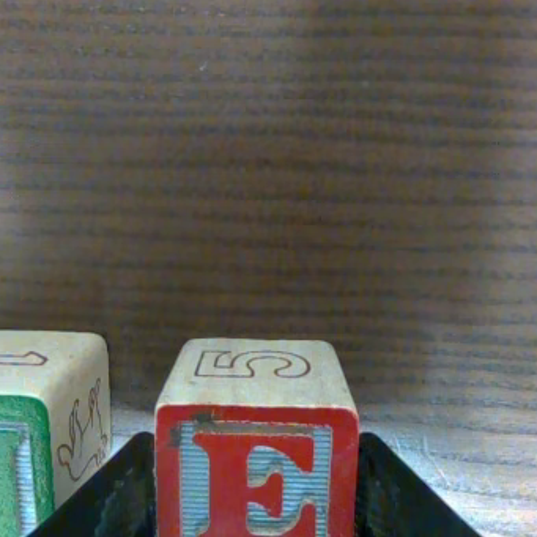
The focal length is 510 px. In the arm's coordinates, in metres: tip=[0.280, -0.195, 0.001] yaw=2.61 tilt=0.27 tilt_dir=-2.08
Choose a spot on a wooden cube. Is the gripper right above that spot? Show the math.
Wooden cube: pixel (254, 410)
Where the gripper would land: (244, 463)
Error right in the picture: about 0.001 m
Error up in the picture: about 0.019 m
Picture right, in the arm's axes = (cos(yaw), sin(yaw)) = (cos(2.61), sin(2.61)) = (-0.862, 0.507)
Picture up, in the arm's axes = (-sin(yaw), cos(yaw)) = (-0.507, -0.862)
Move = error right * picture right + error up * picture up = 0.001 * (-0.862, 0.507) + 0.019 * (-0.507, -0.862) = (-0.010, -0.016) m
Target = tip + move = (0.280, -0.195) + (-0.010, -0.016) = (0.270, -0.211) m
Length of the move = sqrt((-0.010)^2 + (-0.016)^2) = 0.019 m
Lined up (within 0.02 m)? 0.019 < 0.02, so yes
